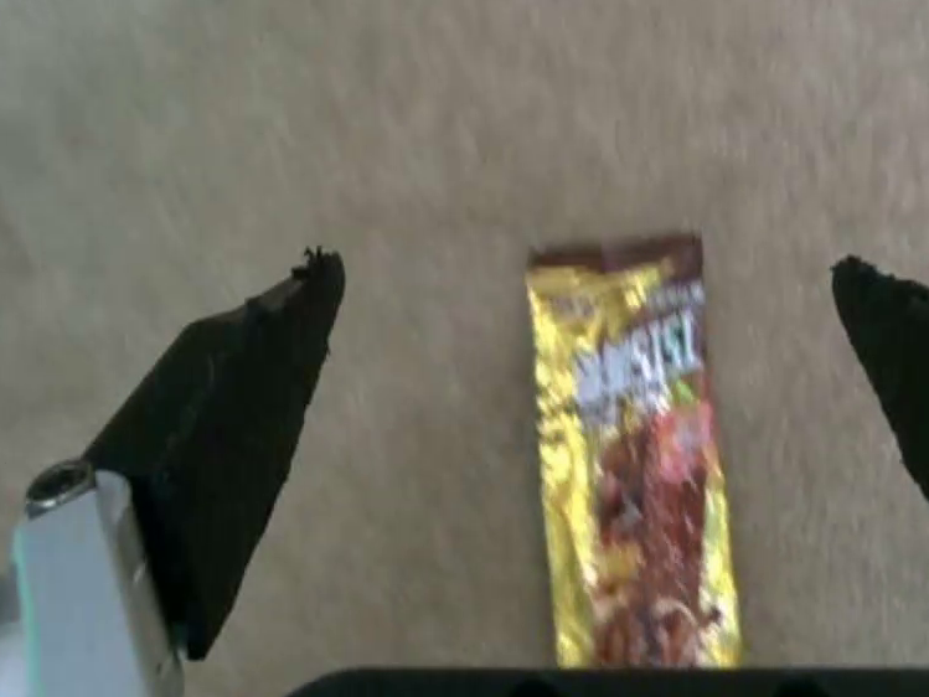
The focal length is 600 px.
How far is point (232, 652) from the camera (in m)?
0.220
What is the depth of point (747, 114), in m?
0.279
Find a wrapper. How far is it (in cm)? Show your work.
Pixel: (634, 449)
Opposite edges: (540, 467), (717, 448)
Size in the image = √((717 - 540)² + (467 - 448)²) = 178 px
Physical size ≈ 7.2 cm
Depth = focal length · physical size / size in the image = 600 · 7.2 / 178 = 24.3 cm
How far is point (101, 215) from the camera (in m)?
0.250
